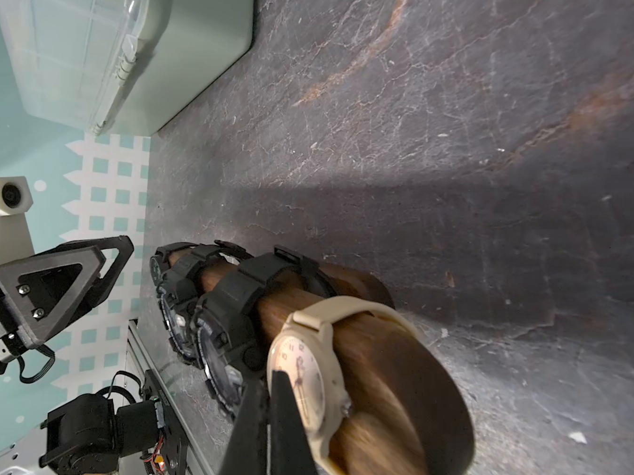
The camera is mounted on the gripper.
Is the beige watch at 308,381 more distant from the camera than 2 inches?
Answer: Yes.
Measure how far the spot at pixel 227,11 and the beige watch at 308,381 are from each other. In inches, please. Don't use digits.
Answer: Twelve inches.
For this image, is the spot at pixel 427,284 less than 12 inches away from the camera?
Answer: Yes.
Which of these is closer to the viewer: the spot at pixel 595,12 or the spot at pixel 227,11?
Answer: The spot at pixel 595,12.
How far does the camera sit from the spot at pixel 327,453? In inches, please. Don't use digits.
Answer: Four inches.
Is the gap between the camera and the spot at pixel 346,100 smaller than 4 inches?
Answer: No.
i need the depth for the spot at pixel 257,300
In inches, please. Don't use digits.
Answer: Six inches.
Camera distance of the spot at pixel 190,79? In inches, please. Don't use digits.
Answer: Fourteen inches.
